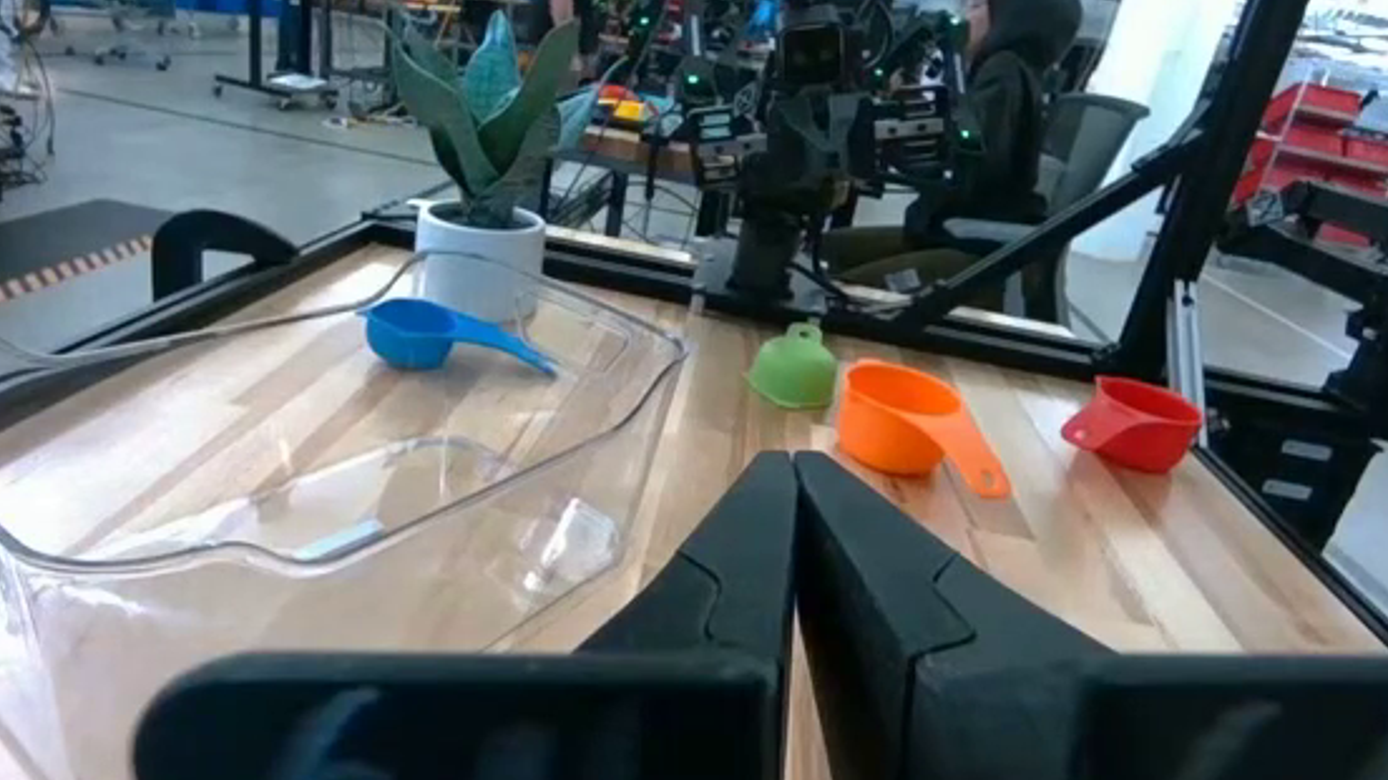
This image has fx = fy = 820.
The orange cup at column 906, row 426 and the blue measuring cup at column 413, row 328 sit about 33.7 cm from each other.
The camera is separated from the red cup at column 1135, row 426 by 58.4 cm.
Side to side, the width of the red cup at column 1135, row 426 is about 8.1 cm.
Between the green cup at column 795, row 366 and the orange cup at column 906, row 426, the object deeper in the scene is the green cup.
